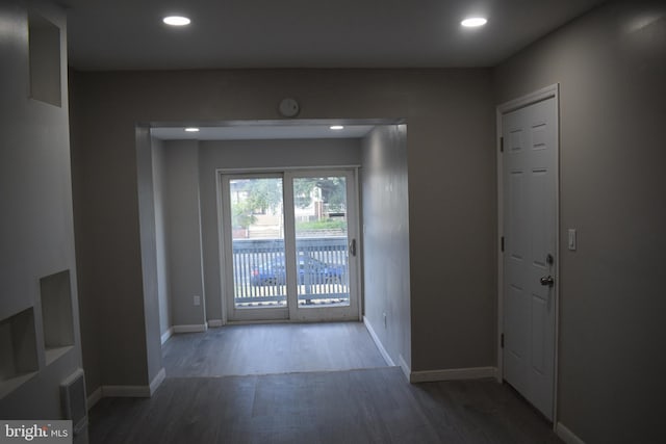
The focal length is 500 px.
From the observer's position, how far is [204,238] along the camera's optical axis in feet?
21.5

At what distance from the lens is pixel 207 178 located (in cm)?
649

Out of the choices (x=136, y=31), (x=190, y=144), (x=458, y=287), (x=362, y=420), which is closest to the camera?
(x=136, y=31)

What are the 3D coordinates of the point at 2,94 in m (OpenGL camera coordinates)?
(-1.21, 0.47, -1.83)

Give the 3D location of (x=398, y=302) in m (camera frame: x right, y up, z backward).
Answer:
(0.56, -0.69, -4.29)

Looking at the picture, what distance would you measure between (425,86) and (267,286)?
4.04 m

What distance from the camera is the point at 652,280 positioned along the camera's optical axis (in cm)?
215

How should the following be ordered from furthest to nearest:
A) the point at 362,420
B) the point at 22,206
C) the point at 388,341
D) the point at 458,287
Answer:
the point at 388,341 > the point at 458,287 > the point at 362,420 > the point at 22,206

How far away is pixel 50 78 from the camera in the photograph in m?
2.34

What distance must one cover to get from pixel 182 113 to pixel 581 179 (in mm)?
2609

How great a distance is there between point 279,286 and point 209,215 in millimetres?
1357

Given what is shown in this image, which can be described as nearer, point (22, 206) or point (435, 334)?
point (22, 206)

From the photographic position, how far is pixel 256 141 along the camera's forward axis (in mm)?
6496

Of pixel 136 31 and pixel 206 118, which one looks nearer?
pixel 136 31

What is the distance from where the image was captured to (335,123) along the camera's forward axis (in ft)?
12.3

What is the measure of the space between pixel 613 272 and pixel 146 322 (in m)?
3.04

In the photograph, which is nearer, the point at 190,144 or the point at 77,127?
the point at 77,127

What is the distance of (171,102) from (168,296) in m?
3.34

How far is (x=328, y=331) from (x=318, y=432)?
328cm

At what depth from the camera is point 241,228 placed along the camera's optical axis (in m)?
6.77

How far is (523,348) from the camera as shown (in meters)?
3.35

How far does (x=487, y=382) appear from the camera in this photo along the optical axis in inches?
147

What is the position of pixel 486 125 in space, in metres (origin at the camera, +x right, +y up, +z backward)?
(1.14, 0.72, -3.69)
